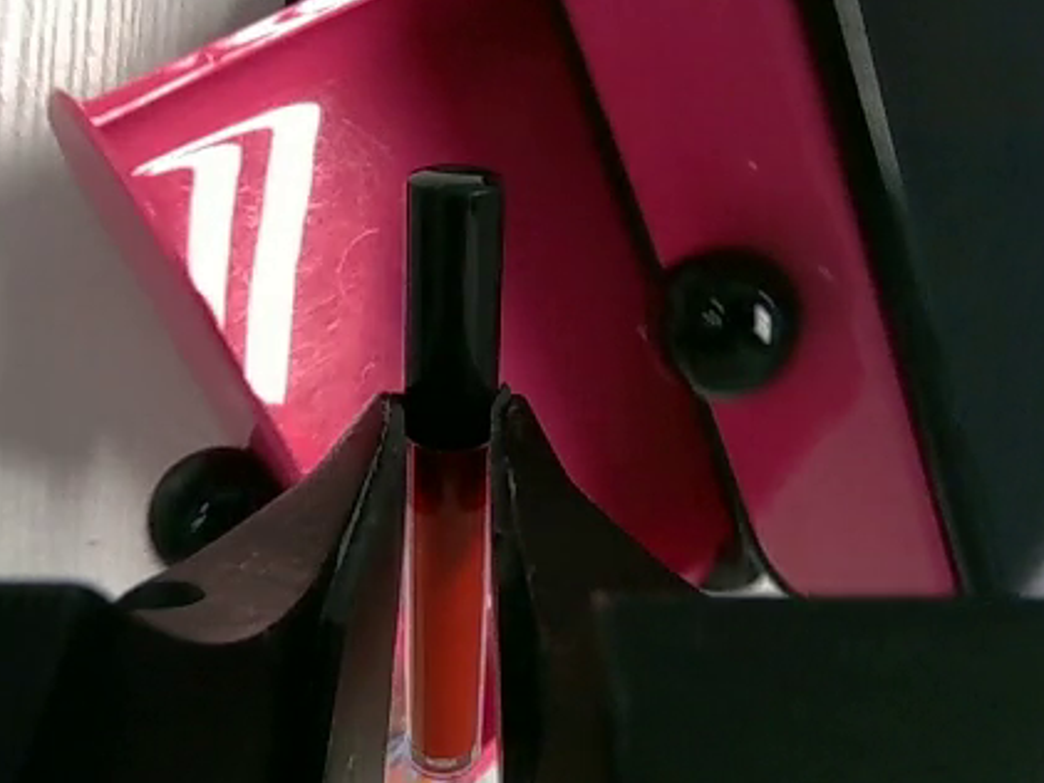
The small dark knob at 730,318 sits 18 cm from the camera.
